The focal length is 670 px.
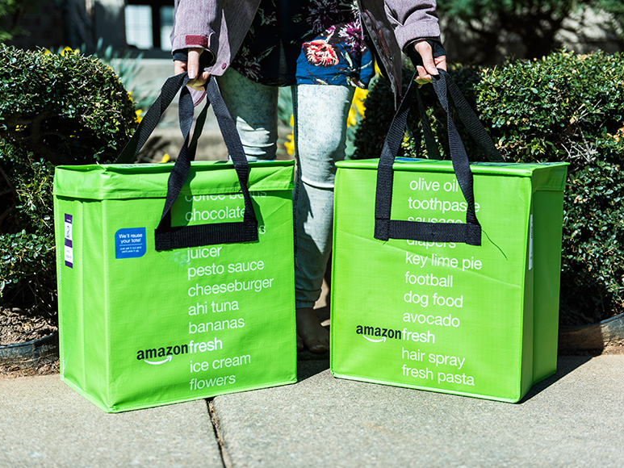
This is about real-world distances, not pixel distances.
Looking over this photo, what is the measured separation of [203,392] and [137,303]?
37cm

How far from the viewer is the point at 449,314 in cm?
211

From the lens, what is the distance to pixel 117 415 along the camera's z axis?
1987mm

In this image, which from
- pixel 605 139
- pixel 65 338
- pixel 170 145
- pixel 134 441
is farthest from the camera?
pixel 170 145

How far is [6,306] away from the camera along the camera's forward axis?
2563mm

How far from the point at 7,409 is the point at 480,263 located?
4.99 feet

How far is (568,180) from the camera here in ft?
8.74

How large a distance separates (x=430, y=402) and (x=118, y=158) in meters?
1.26

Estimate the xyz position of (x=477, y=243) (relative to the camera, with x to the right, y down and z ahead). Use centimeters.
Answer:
(50, 3, 203)

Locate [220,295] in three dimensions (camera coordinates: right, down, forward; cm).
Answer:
(-28, 19, 208)

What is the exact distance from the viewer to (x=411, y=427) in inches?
76.3

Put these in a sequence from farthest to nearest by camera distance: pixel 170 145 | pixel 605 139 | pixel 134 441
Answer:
pixel 170 145, pixel 605 139, pixel 134 441

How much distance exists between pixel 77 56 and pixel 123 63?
8.09 feet

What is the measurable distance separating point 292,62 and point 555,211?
105 cm

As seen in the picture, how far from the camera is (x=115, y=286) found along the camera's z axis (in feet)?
6.28

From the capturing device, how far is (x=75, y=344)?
2137mm

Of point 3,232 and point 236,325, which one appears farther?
point 3,232

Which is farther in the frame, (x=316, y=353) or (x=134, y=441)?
(x=316, y=353)

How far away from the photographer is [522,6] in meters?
5.39

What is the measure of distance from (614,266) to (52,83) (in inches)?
89.2

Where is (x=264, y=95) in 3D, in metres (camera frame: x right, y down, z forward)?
(-0.18, -0.51, 2.47)

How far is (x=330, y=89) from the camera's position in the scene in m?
2.39
